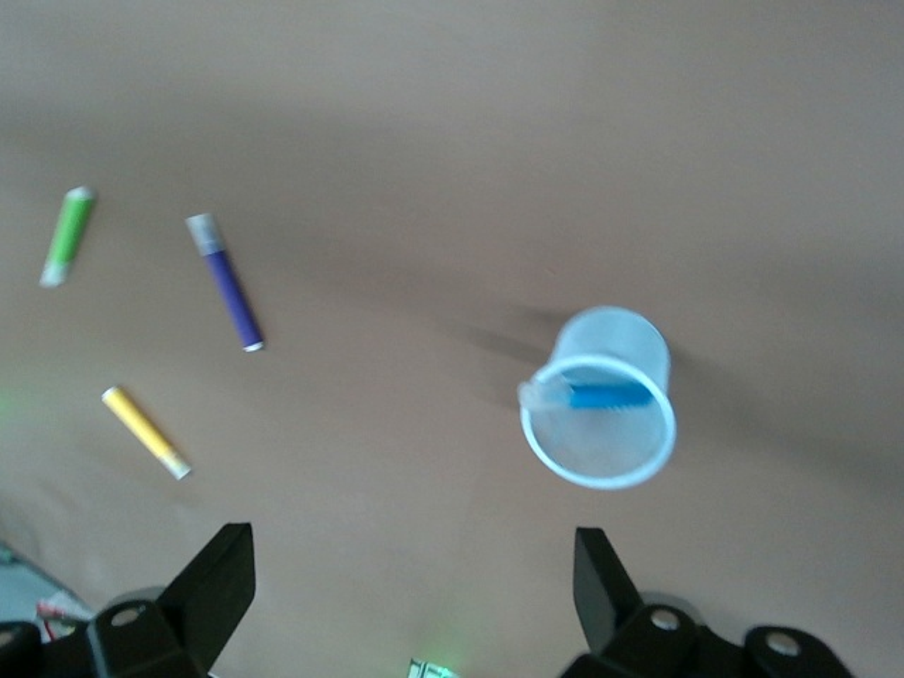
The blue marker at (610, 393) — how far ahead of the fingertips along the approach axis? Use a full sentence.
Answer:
The fingertips would draw level with the blue marker at (610, 393) after a forward move of 0.201 m.
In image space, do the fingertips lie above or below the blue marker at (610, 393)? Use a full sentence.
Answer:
In the image, the fingertips are below the blue marker at (610, 393).
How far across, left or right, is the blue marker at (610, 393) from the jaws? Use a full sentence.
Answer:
Relative to the jaws, the side-to-side position of the blue marker at (610, 393) is 0.116 m to the right.
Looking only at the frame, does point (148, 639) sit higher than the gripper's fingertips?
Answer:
No.
